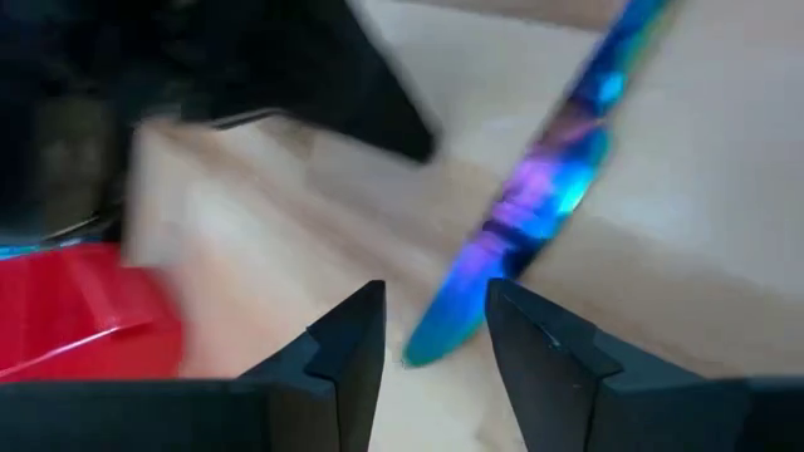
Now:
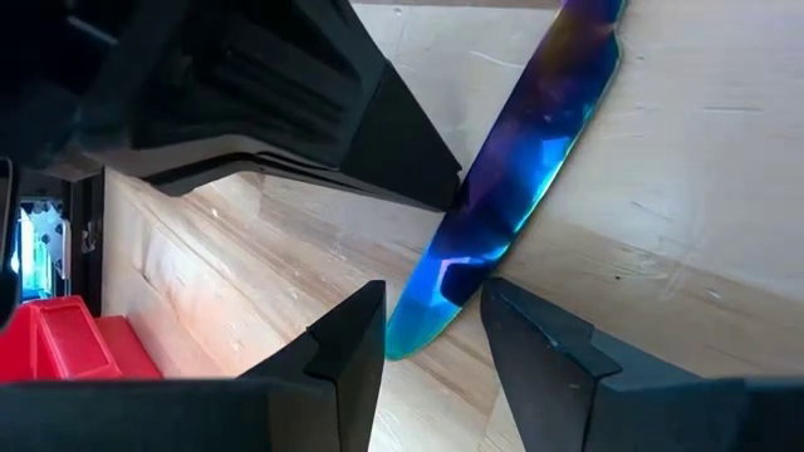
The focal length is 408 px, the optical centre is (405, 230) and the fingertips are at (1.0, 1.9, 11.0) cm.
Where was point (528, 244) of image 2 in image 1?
[566, 245]
